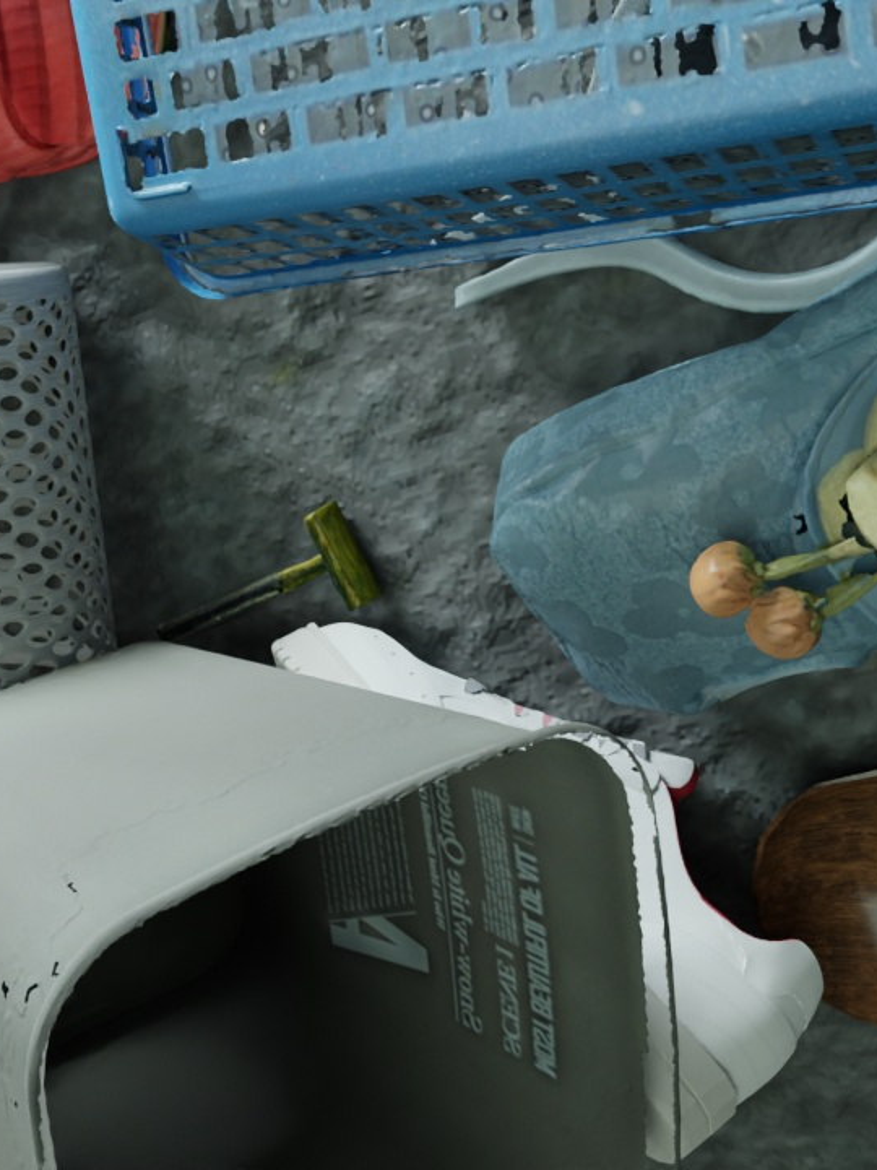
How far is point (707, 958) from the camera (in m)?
0.51
